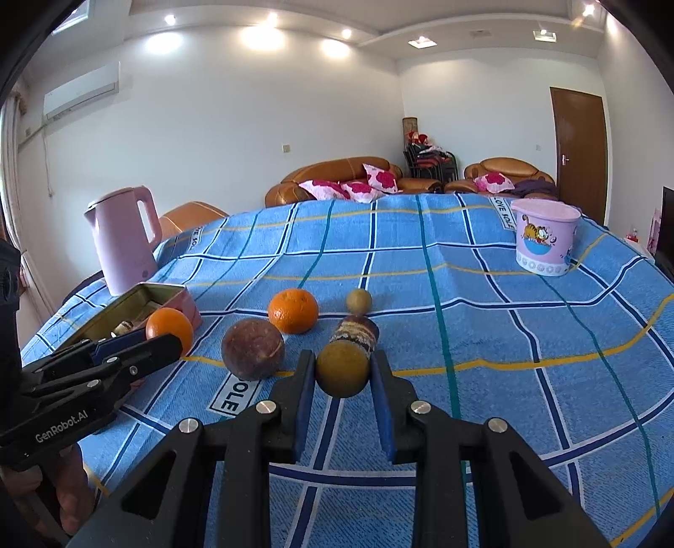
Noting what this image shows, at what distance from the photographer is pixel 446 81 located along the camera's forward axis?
2.86 m

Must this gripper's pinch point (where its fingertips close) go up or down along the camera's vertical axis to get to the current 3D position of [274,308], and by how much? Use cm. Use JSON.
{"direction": "up", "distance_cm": 2.0}

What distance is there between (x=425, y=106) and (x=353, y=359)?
4686 mm

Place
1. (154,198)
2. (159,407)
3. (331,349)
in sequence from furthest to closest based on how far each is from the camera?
(154,198), (159,407), (331,349)

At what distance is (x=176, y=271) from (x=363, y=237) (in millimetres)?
353

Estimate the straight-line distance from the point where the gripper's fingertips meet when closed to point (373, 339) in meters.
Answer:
0.06

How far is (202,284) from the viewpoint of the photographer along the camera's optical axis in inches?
14.66

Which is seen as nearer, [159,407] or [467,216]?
[159,407]

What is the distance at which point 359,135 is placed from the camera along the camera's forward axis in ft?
10.27

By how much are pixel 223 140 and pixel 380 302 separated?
8.411ft

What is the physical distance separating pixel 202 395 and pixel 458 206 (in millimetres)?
431

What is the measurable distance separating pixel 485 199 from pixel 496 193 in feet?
9.33

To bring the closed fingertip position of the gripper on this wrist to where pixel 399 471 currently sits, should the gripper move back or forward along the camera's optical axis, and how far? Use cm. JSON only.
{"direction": "back", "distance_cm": 2.0}

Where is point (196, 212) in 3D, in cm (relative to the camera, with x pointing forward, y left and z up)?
(118.2, 76.4, 41.7)

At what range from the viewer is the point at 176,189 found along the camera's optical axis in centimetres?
186.2

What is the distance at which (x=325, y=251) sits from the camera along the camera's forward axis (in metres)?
0.39

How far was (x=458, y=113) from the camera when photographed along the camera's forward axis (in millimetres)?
3032

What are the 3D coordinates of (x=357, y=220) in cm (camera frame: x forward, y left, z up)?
(41.3, -2.9, 11.5)

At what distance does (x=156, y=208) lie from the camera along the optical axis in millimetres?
1780

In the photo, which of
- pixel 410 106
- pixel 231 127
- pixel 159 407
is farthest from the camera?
pixel 410 106

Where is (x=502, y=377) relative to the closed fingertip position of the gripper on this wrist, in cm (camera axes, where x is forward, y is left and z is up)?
(1.7, -11.1, -2.4)

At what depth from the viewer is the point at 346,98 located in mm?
2801

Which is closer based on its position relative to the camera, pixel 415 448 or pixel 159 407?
pixel 415 448

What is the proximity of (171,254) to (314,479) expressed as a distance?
578mm

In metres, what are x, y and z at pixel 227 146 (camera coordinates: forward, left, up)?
(2.066, 1.093, 1.397)

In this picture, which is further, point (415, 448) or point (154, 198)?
point (154, 198)

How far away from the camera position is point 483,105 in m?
2.69
